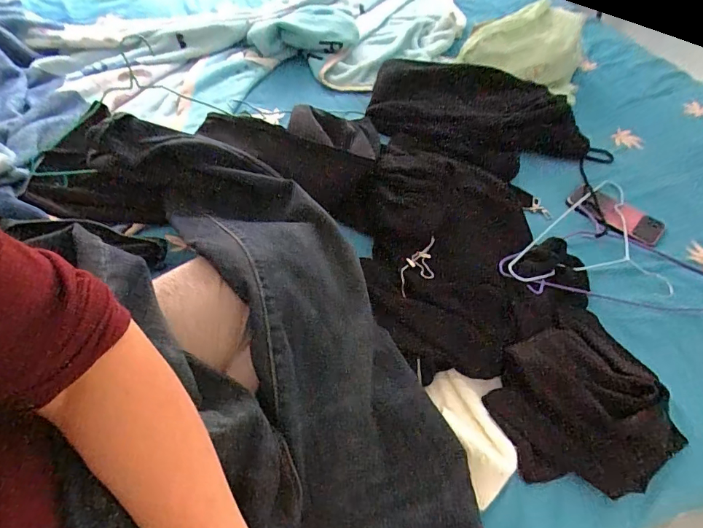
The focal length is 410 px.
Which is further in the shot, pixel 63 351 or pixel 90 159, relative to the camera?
pixel 90 159

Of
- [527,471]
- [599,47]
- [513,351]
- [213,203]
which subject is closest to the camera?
[527,471]

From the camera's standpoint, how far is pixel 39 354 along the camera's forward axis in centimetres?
22.9

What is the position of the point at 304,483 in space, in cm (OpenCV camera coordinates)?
(-4.6, 21.8, 40.8)

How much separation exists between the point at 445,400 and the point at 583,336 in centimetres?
21.6

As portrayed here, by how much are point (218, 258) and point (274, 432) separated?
211 mm

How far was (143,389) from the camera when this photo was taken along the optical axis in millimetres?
276

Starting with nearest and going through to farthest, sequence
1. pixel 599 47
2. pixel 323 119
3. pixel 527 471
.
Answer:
pixel 527 471 → pixel 323 119 → pixel 599 47

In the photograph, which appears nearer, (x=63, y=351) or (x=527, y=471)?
(x=63, y=351)

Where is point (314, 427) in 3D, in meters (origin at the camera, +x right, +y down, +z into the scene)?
(-0.039, 0.173, 0.435)

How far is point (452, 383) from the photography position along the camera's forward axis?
21.16 inches

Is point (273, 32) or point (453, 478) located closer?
point (453, 478)

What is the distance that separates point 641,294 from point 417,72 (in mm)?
715

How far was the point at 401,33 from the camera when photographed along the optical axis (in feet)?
4.069

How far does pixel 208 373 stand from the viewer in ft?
1.434

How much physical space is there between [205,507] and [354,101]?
0.981 meters

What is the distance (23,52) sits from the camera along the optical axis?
899mm

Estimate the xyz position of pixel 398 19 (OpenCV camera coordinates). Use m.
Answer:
(0.142, -0.746, 1.254)

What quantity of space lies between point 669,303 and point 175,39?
1184 millimetres

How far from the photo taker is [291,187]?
65.2 cm

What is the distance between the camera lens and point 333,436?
1.443 feet

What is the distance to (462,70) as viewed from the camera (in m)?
0.899

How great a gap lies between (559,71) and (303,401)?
0.993 metres
